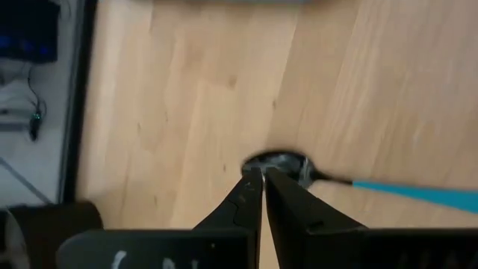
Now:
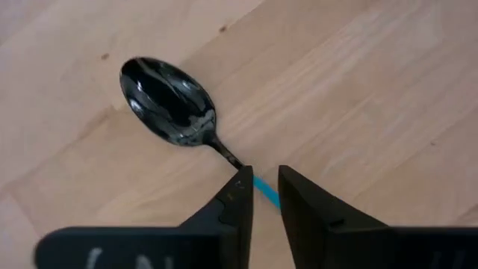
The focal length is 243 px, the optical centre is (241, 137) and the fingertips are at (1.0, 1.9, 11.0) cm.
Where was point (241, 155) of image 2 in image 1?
[343, 175]
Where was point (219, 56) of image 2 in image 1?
[284, 120]
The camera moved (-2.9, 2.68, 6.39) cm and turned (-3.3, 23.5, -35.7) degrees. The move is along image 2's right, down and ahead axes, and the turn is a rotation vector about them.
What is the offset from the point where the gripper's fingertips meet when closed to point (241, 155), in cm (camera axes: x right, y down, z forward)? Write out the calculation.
Same point in image 1: (343, 175)
Lens distortion: small
With the camera's turn undone = (343, 175) rotated by (3.3, -23.5, 35.7) degrees = (210, 179)
Disparity in x = 210 - 241 = -31 px
Pixels from centre = 210 - 241 = -31 px
Depth = (focal length * move right - pixels from centre * move ahead) / disparity = (243 * (-2.9) - (-31) * 6.39) / (-31) = (-704.7 - (-198.09)) / (-31) = -506.61 / (-31) = 16.3 cm
Right of the camera = (x - centre x) * depth / focal length = (241 - 241) * 16.3 / 243 = 0.0 cm
Down from the camera = (y - centre y) * depth / focal length = (155 - 137) * 16.3 / 243 = 1.2 cm
Offset = (right, down, depth) - fingertips = (0.0, 1.2, 16.3) - (1.0, 1.9, 11.0) = (-1.0, -0.7, 5.3) cm
Is that point where the fingertips would close? no
